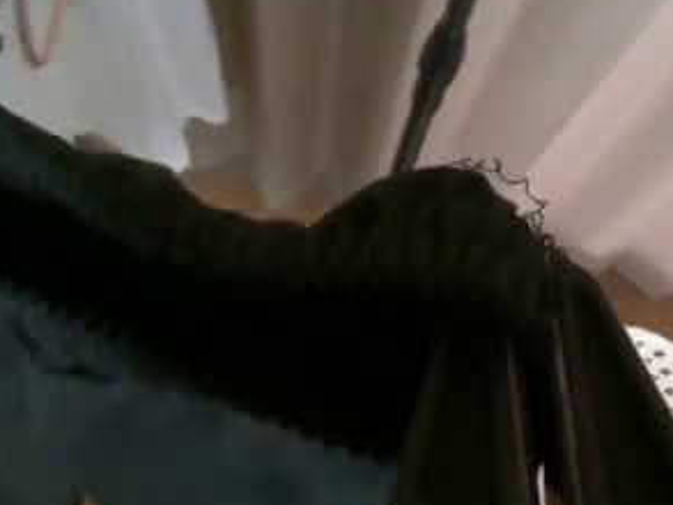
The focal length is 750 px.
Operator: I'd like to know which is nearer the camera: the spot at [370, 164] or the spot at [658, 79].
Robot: spot at [658, 79]
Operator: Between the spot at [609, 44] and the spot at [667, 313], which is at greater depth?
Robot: spot at [667, 313]
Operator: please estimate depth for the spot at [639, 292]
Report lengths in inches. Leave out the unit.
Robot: 56.6
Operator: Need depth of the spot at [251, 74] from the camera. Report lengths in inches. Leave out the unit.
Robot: 41.0
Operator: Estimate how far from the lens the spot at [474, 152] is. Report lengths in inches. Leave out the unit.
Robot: 46.4
